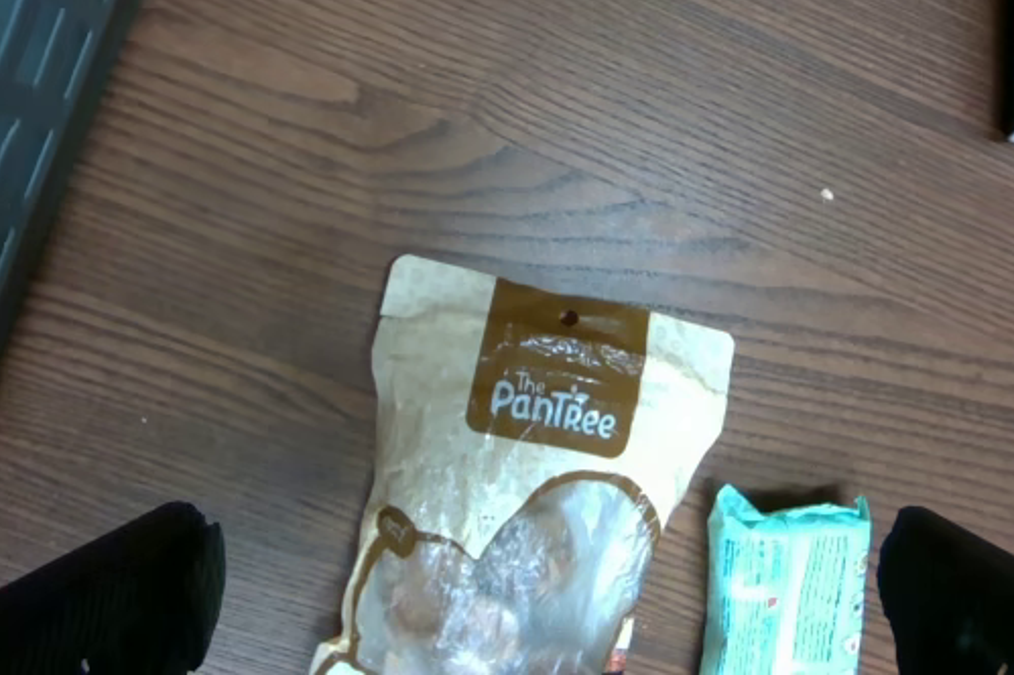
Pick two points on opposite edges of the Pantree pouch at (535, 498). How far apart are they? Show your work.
Actual size ≈ 12.7 cm
Edges: (377, 468), (665, 523)
Size in the image = √((665 − 377)² + (523 − 468)²) = 293 px
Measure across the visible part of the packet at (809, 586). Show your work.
Actual size ≈ 6.9 cm
Edges: (710, 580), (864, 590)
Size in the image = √((864 − 710)² + (590 − 580)²) = 154 px
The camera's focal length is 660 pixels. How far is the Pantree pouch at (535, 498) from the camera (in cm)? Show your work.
Depth = focal length × actual size / size in the image = 660 × 12.7 / 293 = 28.6 cm
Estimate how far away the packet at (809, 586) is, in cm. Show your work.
Depth = focal length × actual size / size in the image = 660 × 6.9 / 154 = 29.6 cm
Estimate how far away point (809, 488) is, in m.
0.320
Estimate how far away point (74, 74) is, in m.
0.233
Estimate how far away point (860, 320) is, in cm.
31.7
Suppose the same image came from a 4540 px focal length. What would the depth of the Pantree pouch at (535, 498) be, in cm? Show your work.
Depth = focal length × actual size / size in the image = 4540 × 12.7 / 293 = 196.8 cm
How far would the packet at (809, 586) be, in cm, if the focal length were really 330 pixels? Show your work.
Depth = focal length × actual size / size in the image = 330 × 6.9 / 154 = 14.8 cm
